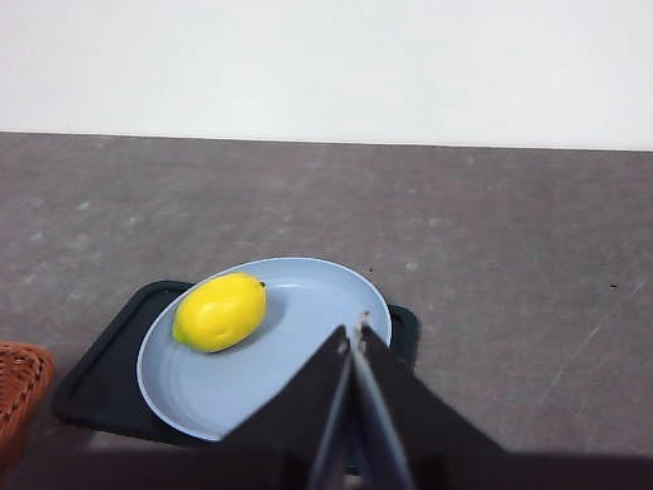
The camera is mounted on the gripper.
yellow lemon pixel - (220, 311)
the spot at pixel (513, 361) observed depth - 0.46 metres
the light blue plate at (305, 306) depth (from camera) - 0.51 metres
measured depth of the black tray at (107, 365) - 0.49 metres
